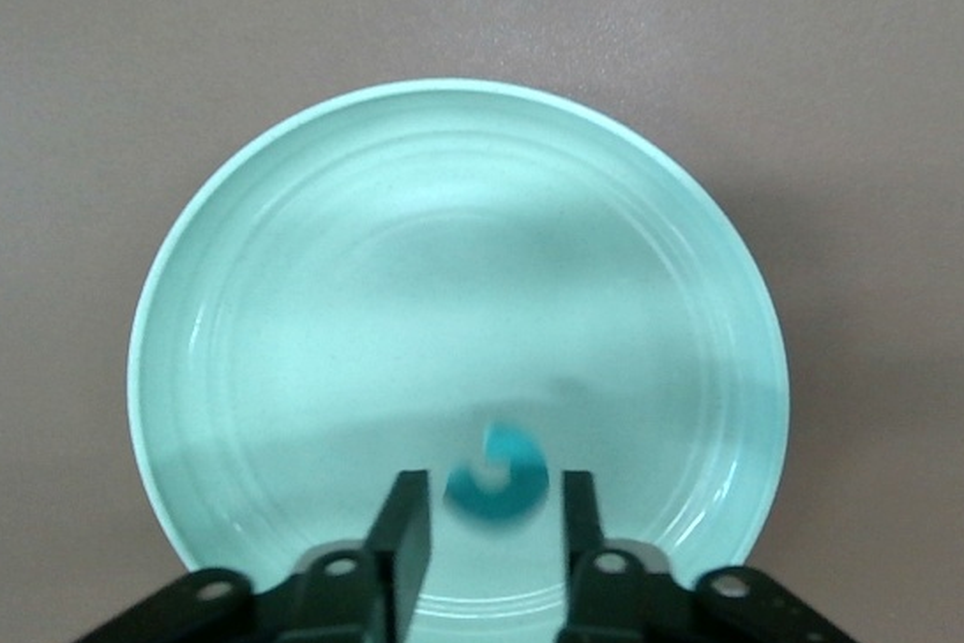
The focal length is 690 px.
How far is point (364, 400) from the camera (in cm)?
22.1
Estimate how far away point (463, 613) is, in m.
0.227
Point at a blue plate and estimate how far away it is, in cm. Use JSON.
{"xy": [444, 278], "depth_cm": 21.4}
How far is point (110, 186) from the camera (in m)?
0.219
